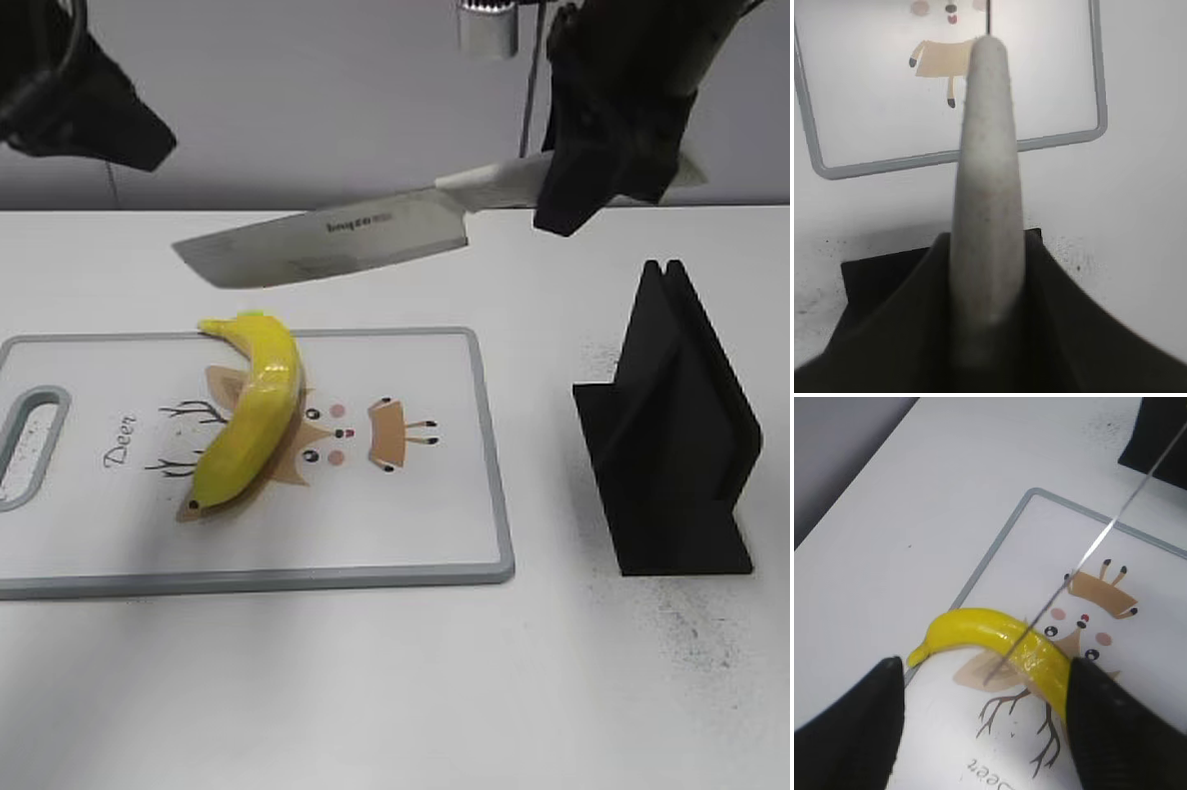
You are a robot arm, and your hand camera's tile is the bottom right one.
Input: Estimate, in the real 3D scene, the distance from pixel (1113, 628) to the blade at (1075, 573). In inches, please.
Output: approximately 2.2 in
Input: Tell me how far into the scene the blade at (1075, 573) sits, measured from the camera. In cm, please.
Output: approximately 35.3 cm
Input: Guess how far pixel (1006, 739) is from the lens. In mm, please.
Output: approximately 323 mm
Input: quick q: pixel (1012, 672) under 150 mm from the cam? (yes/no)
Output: no
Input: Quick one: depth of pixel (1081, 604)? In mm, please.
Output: approximately 345 mm
